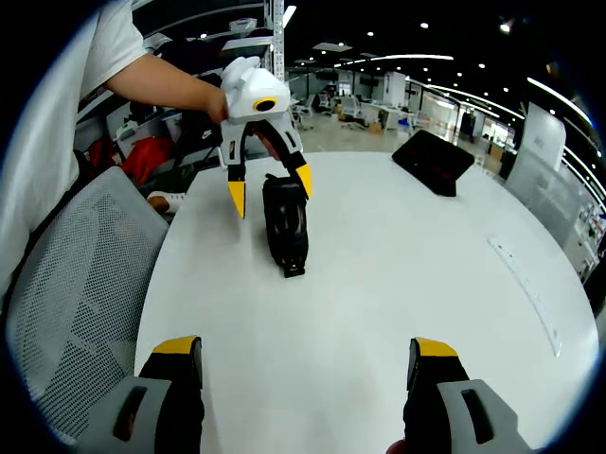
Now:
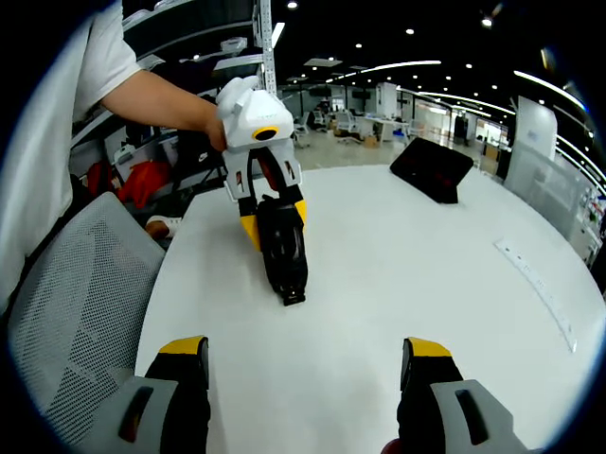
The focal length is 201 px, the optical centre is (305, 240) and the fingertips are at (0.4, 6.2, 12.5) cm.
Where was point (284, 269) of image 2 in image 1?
[286, 242]
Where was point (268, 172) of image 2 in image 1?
[269, 144]
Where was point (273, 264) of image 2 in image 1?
[276, 238]
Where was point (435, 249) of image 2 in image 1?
[430, 238]
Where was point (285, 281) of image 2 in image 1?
[287, 254]
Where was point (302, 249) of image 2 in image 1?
[304, 224]
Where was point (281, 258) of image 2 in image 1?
[284, 233]
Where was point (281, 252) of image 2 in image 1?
[285, 226]
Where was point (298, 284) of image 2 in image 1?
[299, 257]
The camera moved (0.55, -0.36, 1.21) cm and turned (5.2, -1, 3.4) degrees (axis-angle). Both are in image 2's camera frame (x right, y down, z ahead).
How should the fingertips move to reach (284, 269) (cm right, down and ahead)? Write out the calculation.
Same point in image 1: (286, 242)
Lens distortion: small
Corrected for the turn = (286, 242) rotated by (-5.2, 1, -3.4) degrees = (290, 261)
Shift in y = 261 − 269 = -8 px, too small to triangulate
Depth ≈ 19.7 cm
Right of the camera = (x − centre x) × depth ÷ focal length = (284 − 305) × 19.7 ÷ 201 = -2.1 cm
Down from the camera = (y − centre y) × depth ÷ focal length = (269 − 240) × 19.7 ÷ 201 = 2.8 cm
Offset = (right, down, depth) − fingertips = (-2.1, 2.8, 19.7) − (0.4, 6.2, 12.5) = (-2.5, -3.4, 7.2) cm
If I closed now, would that point be between the fingertips? no
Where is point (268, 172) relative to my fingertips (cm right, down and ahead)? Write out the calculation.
Same point in image 1: (269, 144)
Lens distortion: small
Corrected for the turn = (269, 144) rotated by (-5.2, 1, -3.4) degrees = (269, 168)
Shift in y = 168 − 172 = -4 px, too small to triangulate
Depth ≈ 25.7 cm
Right of the camera ≈ -5.0 cm
Down from the camera ≈ -9.2 cm
Offset = (right, down, depth) − fingertips = (-5.0, -9.2, 25.7) − (0.4, 6.2, 12.5) = (-5.4, -15.4, 13.2) cm
If I closed now, would that point be between the fingertips? no
